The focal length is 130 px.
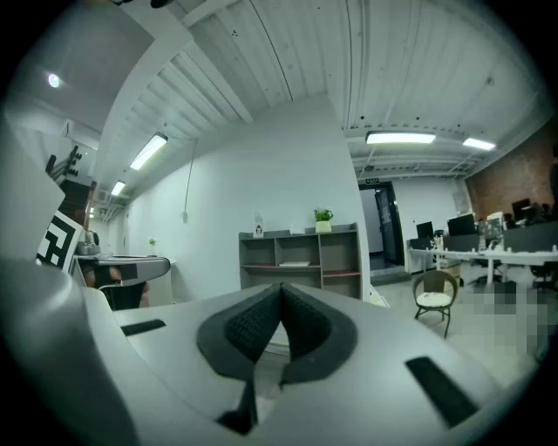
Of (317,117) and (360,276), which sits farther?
(317,117)

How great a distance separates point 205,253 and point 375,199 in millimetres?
4548

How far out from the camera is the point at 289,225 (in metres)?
1.026

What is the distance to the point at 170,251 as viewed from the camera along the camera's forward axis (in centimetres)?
150.6

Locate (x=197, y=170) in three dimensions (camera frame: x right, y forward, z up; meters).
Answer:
(-1.118, 1.530, 0.680)

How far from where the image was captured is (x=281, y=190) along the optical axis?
109.3cm

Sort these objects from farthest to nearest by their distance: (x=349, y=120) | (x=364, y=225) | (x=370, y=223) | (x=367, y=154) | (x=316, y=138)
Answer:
(x=370, y=223), (x=367, y=154), (x=349, y=120), (x=316, y=138), (x=364, y=225)

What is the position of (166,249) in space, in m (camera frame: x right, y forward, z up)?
(-1.685, 1.550, -0.423)

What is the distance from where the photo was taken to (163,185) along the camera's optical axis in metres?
1.847

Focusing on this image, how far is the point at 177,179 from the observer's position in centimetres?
168.5

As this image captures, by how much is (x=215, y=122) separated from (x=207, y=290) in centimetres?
219.3

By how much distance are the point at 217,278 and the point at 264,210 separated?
2.733 feet

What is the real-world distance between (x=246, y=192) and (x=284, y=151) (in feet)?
1.732

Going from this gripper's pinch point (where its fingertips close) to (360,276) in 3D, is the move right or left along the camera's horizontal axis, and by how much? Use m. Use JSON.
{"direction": "right", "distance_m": 0.504}

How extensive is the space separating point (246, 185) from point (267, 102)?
1157mm

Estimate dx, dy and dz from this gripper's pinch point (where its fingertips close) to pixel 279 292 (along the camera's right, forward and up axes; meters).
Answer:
(0.006, -0.005, -0.006)

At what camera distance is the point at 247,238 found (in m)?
1.020

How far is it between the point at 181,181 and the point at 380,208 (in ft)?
16.005

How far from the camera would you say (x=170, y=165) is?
1.879 m

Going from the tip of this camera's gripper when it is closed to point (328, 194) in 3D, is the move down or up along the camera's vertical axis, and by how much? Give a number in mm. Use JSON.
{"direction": "up", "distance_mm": 254}

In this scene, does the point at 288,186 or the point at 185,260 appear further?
the point at 185,260

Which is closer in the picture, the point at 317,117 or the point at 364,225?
the point at 364,225

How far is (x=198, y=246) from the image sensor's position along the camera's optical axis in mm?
1321

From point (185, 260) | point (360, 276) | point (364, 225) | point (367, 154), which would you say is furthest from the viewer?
point (367, 154)

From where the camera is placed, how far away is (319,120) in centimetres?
108.7

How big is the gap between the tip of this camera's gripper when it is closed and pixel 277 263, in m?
0.829

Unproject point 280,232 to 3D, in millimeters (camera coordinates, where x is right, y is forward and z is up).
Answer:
(-4, 1040, -90)
